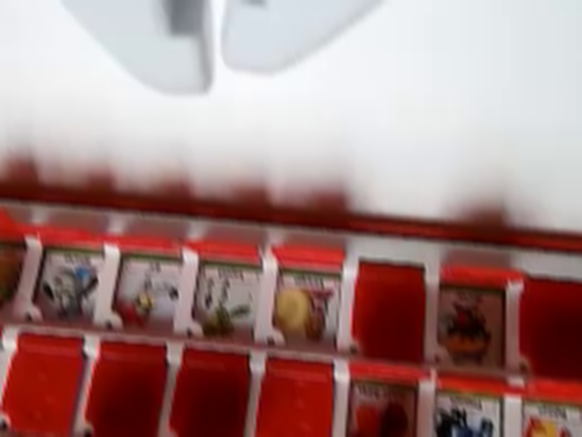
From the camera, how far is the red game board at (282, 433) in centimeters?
It's 28.7 cm away.

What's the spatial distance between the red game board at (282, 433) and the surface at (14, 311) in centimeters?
Straight line: 11.3 cm.

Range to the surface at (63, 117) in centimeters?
30.4 cm, roughly.

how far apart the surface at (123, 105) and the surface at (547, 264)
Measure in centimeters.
~17.4 cm

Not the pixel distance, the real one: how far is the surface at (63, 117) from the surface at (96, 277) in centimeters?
approx 6.5 cm

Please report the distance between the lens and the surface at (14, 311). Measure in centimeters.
Estimated at 30.5 cm.

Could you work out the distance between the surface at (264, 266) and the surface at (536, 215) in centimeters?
Somewhere around 10.9 cm.

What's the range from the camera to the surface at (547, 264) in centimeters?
Estimated at 29.8 cm.

